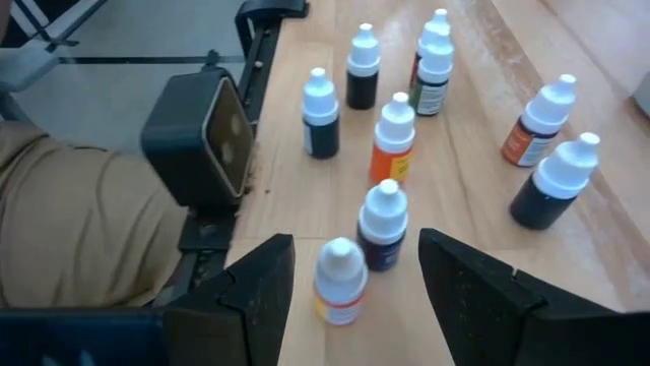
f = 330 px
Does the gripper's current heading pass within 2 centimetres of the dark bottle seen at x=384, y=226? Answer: Yes.
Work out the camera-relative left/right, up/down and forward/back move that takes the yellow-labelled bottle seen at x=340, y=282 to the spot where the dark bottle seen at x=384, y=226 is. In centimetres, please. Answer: 1.6 centimetres to the right, then 1.6 centimetres up, then 1.3 centimetres forward.
